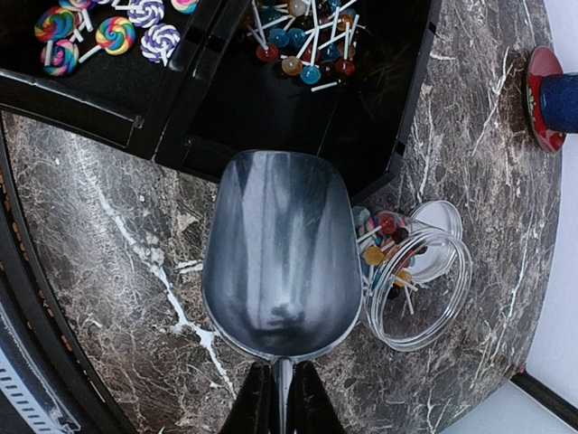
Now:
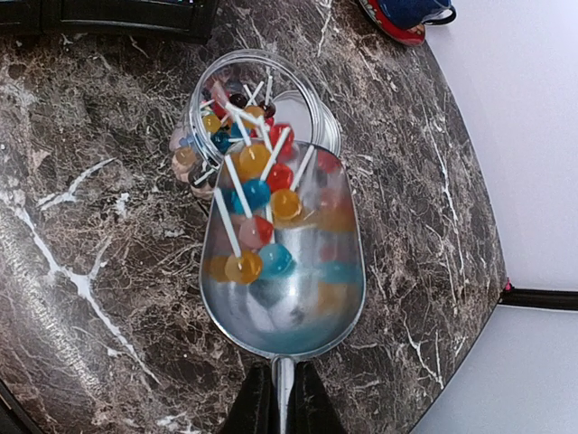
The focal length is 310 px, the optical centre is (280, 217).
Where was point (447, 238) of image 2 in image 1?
[495, 331]
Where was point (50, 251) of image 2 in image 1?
[182, 308]
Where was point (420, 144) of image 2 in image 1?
[514, 250]
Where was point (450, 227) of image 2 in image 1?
[502, 322]
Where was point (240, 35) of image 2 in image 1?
[415, 121]
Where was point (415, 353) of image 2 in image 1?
[426, 412]
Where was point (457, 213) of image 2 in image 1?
[513, 311]
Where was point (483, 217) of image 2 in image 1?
[531, 314]
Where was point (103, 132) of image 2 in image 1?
hidden
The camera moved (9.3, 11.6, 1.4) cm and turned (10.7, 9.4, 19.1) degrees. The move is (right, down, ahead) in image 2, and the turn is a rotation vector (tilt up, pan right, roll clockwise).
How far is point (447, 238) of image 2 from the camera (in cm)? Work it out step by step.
Match in image 1: (495, 331)
Lens distortion: too large to triangulate
Depth ≈ 41.0 cm
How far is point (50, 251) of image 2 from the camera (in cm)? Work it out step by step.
Match in image 1: (182, 308)
Lens distortion: too large to triangulate
Depth ≈ 18.6 cm
